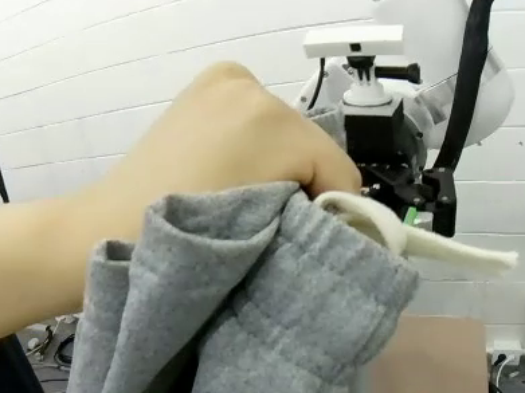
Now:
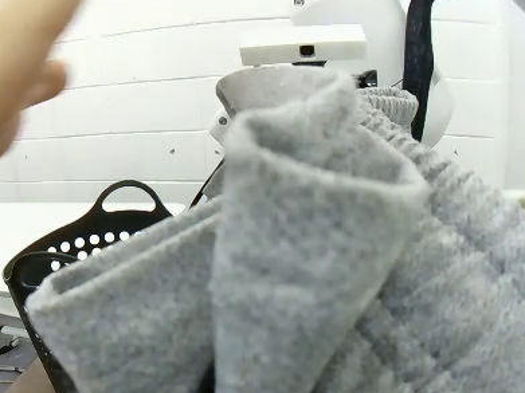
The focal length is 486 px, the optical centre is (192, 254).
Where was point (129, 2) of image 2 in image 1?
[192, 17]
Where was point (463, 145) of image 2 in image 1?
out of view
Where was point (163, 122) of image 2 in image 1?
hidden
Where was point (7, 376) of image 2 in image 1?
hidden
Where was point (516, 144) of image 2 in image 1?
out of view
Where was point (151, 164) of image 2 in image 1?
hidden
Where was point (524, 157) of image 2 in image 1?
out of view
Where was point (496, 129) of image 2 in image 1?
out of view
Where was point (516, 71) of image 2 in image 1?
out of view
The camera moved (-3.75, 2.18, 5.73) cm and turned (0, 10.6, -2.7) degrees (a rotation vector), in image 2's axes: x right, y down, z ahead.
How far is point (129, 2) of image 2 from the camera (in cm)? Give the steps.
Same point in image 1: (192, 17)
Lens distortion: too large to triangulate
Depth ≈ 158.0 cm
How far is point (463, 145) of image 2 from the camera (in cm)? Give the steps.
Same point in image 1: out of view, so can't triangulate
Depth ≈ 144.3 cm
